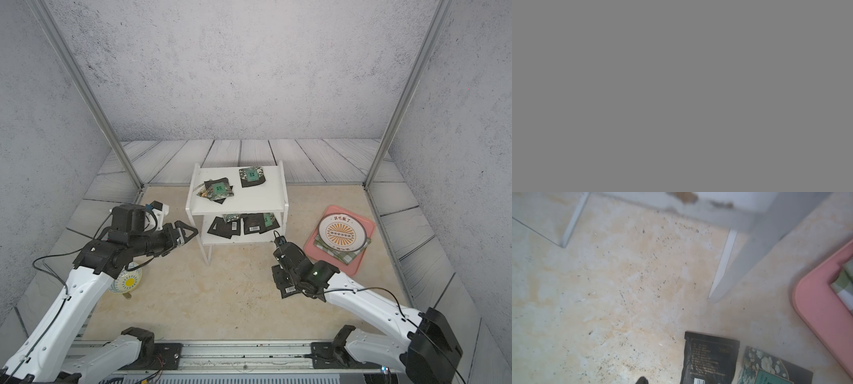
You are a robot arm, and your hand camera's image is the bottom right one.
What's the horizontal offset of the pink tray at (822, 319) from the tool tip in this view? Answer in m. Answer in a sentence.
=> The lateral shift required before the jaws line up with the pink tray at (822, 319) is 0.193 metres to the right.
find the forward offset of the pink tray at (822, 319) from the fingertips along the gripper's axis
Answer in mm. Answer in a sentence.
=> In the pointing direction, the distance still to close between the jaws and the pink tray at (822, 319) is 92 millimetres.
